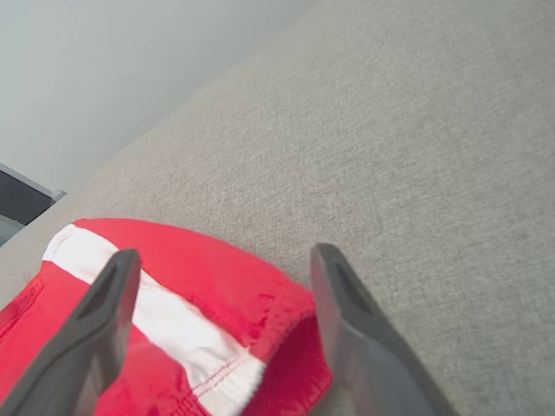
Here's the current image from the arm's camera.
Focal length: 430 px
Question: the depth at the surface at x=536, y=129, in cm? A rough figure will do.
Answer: About 17 centimeters

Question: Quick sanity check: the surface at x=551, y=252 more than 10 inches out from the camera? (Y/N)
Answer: N

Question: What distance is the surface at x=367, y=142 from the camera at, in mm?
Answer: About 223 millimeters

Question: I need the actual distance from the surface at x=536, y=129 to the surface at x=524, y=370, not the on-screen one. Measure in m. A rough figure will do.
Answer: About 0.09 meters

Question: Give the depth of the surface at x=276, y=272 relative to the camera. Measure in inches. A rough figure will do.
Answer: About 7 inches

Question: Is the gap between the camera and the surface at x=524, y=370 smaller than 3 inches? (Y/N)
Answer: N

